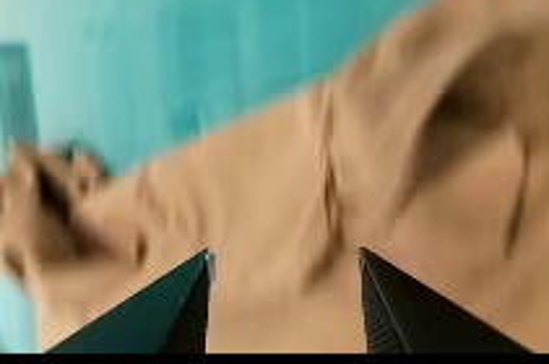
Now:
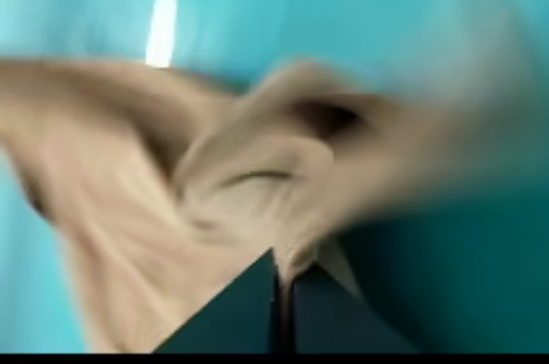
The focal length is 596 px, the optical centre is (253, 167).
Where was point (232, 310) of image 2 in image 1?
on the gripper
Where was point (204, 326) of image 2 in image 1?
on the gripper
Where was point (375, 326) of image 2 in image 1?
on the gripper
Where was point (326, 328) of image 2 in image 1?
on the gripper
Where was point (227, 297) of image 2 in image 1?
on the gripper
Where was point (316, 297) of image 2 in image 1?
on the gripper
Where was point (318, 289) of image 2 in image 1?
on the gripper
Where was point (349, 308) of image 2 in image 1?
on the gripper
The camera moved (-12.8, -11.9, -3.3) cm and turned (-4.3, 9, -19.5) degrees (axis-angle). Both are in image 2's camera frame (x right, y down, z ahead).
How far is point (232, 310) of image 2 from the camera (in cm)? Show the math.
In image 1: it moves with the camera, so can't triangulate
Depth by eye ~ 14.7 cm
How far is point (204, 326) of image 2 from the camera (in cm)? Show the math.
In image 1: it moves with the camera, so can't triangulate
Depth by eye ~ 13.8 cm
